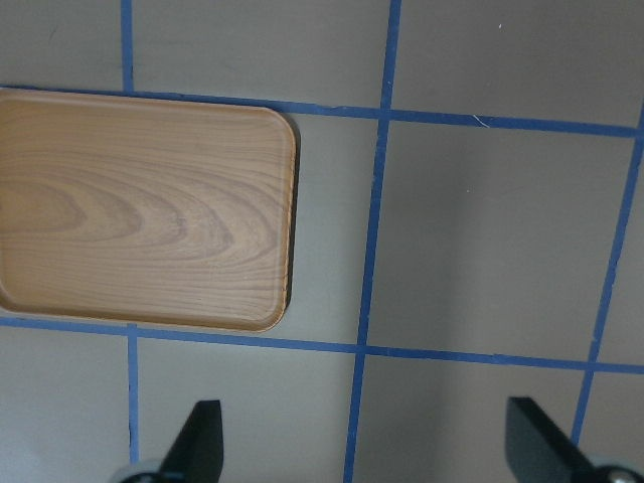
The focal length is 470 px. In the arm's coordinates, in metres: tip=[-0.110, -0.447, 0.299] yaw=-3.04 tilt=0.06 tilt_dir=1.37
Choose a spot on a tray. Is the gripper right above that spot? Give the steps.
Tray: at (146, 208)
Going straight down, the gripper lands at: (345, 246)
Error right in the image: about -0.198 m
Error up in the image: about 0.041 m
Image right, in the arm's axes = (cos(yaw), sin(yaw)) = (cos(-3.04), sin(-3.04)) = (-0.995, -0.101)
Image up, in the arm's axes = (-sin(yaw), cos(yaw)) = (0.101, -0.995)
Move = error right * image right + error up * image up = -0.198 * (-0.995, -0.101) + 0.041 * (0.101, -0.995) = (0.201, -0.021) m
New position = tip + move = (-0.110, -0.447) + (0.201, -0.021) = (0.091, -0.468) m
Length of the move = sqrt(0.201^2 + (-0.021)^2) = 0.202 m
Lined up (within 0.02 m)? 0.202 >= 0.02, so no
